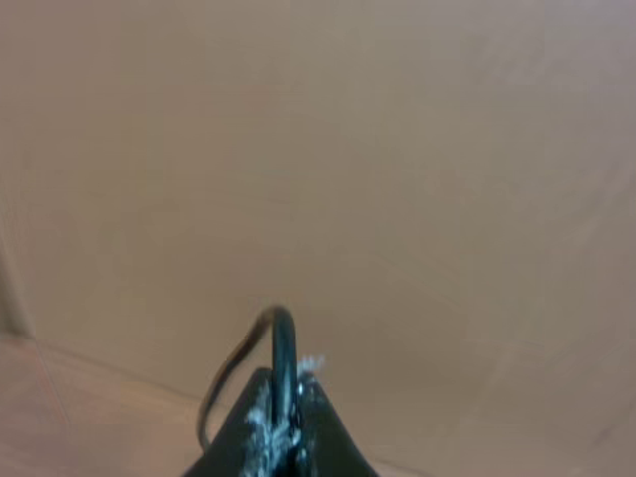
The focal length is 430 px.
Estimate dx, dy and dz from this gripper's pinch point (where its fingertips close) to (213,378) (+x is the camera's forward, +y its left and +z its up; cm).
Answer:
(53.3, 14.8, -17.3)

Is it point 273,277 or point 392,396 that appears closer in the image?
point 273,277

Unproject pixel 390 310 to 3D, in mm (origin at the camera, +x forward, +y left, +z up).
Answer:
(481, -78, -80)

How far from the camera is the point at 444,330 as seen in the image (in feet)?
1.57

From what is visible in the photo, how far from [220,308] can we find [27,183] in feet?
0.97

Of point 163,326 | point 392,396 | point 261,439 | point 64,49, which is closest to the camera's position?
point 261,439

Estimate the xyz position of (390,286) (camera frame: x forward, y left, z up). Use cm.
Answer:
(46.4, -7.6, -5.2)

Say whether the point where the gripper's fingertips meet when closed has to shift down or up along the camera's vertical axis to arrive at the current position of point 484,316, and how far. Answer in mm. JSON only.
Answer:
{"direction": "down", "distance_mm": 46}

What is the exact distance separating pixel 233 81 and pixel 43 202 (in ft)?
1.08

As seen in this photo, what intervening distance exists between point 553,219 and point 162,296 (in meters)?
0.46

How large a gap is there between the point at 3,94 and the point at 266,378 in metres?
0.55

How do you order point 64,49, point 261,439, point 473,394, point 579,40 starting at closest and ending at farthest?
point 261,439 → point 579,40 → point 64,49 → point 473,394

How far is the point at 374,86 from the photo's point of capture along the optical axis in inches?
14.37

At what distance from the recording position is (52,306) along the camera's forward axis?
0.65 m

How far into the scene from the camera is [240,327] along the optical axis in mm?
559

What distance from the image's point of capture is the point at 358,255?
0.45m

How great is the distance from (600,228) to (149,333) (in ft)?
1.85

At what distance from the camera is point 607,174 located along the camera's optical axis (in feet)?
1.17

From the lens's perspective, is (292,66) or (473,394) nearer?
(292,66)

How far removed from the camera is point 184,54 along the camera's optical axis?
0.39 meters

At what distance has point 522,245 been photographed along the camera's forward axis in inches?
15.91

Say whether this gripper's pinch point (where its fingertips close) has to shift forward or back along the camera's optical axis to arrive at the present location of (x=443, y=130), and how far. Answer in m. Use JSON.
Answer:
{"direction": "forward", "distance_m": 0.274}

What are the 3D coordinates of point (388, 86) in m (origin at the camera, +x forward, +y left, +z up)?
(0.362, -0.058, 0.126)

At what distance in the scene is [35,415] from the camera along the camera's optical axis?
591 mm

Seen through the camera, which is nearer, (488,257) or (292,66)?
(292,66)

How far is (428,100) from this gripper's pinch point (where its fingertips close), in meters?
0.32

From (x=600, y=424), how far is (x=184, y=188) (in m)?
0.53
